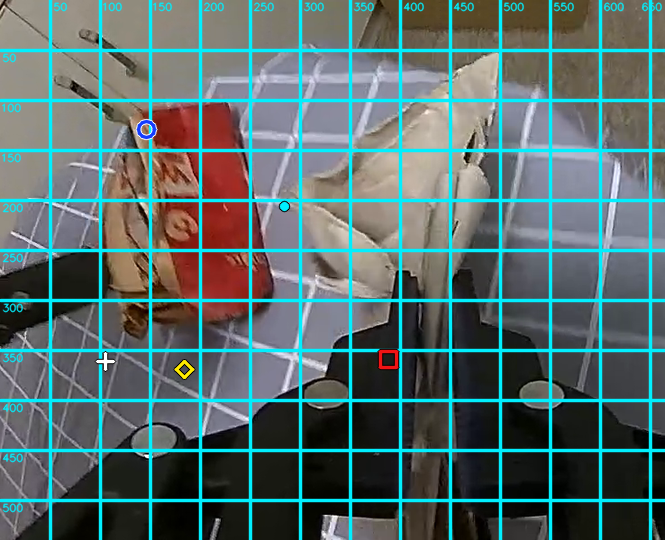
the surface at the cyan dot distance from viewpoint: 10.2 inches
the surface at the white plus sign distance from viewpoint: 11.8 inches
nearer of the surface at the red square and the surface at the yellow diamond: The surface at the red square
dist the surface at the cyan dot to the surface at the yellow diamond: 3.7 inches
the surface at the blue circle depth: 10.1 inches
